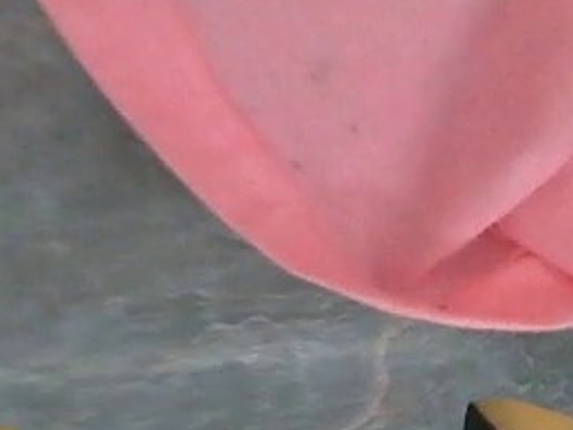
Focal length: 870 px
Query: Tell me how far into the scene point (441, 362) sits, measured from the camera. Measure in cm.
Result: 21.4 centimeters
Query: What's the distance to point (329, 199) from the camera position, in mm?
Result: 191 millimeters
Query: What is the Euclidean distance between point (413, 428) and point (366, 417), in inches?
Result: 0.5 inches
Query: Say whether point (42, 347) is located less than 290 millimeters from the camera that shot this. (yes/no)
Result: yes
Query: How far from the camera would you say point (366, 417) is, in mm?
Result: 211 millimeters
